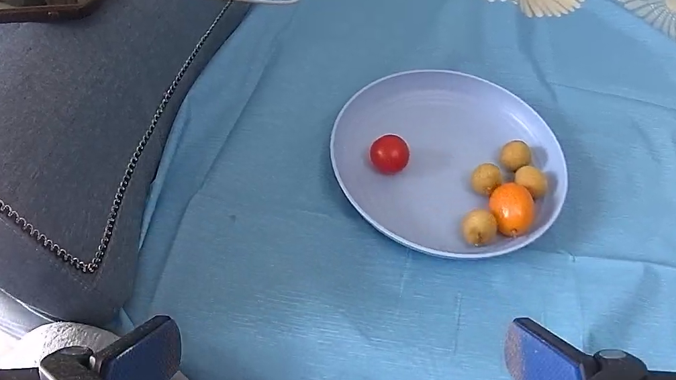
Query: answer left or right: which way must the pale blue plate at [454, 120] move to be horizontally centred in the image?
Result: left
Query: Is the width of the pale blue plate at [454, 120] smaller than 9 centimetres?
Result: no
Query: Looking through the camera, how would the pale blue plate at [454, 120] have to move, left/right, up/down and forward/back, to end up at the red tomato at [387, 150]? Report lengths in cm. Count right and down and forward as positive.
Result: [-6.3, 3.2, -4.4]
